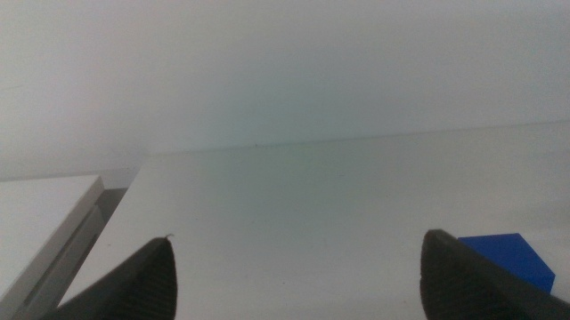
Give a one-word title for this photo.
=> Tabletop
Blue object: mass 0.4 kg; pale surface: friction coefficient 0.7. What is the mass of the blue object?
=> 0.4 kg
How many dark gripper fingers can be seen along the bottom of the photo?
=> There are two dark gripper fingers.
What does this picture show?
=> Two dark, blurry gripper fingers hover over a mostly bare pale surface, with a blue block-like object partly visible at the right.
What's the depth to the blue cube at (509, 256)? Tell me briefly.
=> Roughly 30.3 cm.
